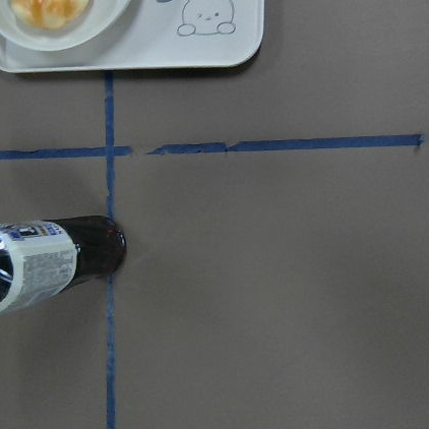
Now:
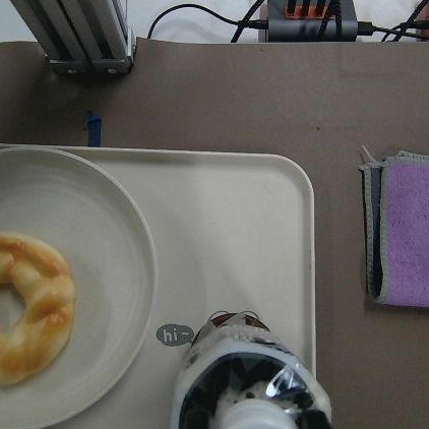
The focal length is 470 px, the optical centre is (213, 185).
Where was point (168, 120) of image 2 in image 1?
out of view
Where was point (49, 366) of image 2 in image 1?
[82, 20]
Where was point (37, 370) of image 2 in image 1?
[71, 15]
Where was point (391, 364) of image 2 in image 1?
[329, 0]
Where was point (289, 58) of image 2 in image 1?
out of view
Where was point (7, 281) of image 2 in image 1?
out of view
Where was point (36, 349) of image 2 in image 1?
out of view
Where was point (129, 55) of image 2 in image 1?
out of view
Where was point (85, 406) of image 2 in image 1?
[100, 30]
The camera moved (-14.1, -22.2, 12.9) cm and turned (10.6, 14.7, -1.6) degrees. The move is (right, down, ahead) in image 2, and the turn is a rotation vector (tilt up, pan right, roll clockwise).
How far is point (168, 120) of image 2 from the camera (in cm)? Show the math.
Same point in image 1: out of view, so can't triangulate
Depth ≈ 39.0 cm
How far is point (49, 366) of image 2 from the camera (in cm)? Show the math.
Same point in image 1: (82, 20)
Lens distortion: small
Without the rotation = (82, 20) rotated by (-10.6, -14.7, 1.6) degrees = (-47, 95)
Parallax in y = 95 - 366 = -271 px
Pixels from centre = 95 - 185 = -90 px
Depth = (focal length * move down - pixels from centre * move ahead) / parallax = (470 * (-22.2) - (-90) * 12.9) / (-271) = (-10434 - (-1161)) / (-271) = -9273 / (-271) = 34.2 cm
